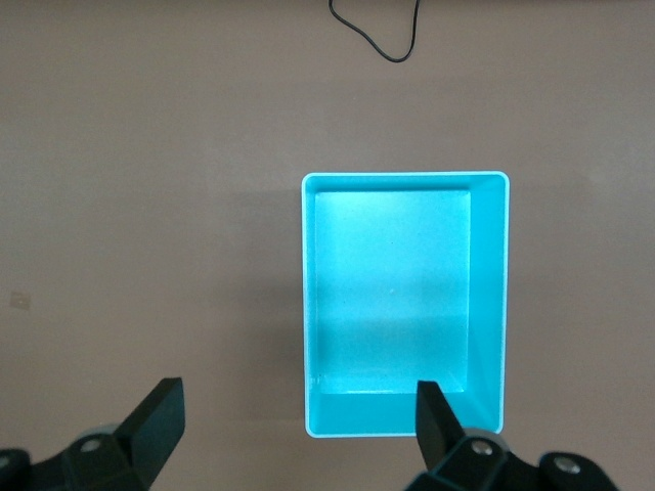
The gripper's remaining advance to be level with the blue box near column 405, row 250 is 40.1 centimeters.
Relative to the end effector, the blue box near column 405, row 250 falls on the right.
